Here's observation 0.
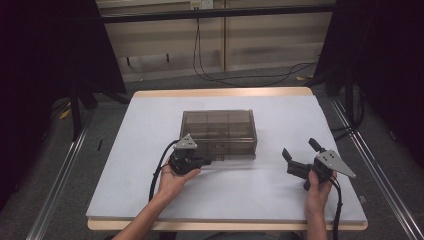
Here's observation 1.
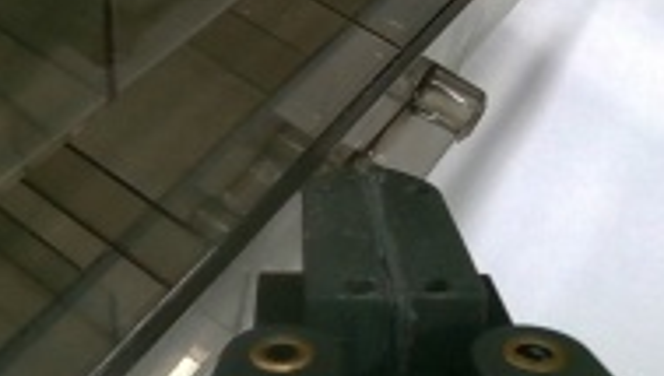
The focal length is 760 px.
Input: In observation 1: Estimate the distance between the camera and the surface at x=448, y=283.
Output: 8.1 cm.
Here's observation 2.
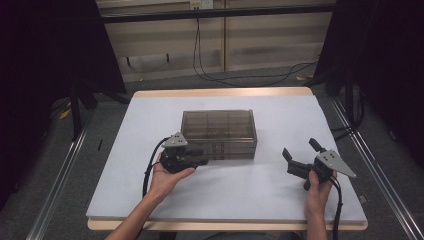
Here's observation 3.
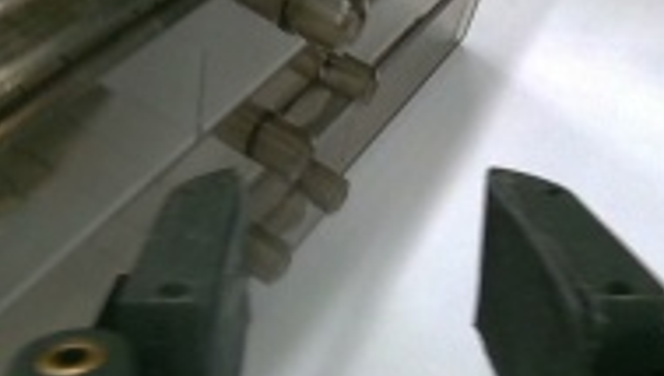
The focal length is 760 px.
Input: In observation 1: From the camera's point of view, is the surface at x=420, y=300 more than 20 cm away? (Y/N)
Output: N.
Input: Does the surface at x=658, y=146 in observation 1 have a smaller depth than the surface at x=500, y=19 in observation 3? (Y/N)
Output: Y.
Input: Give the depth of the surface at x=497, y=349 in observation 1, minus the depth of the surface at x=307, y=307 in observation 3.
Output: -10.8 cm.
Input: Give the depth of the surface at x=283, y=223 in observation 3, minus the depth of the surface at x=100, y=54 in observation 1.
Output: 9.4 cm.
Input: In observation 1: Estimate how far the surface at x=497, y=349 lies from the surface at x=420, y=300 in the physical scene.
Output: 0.9 cm.
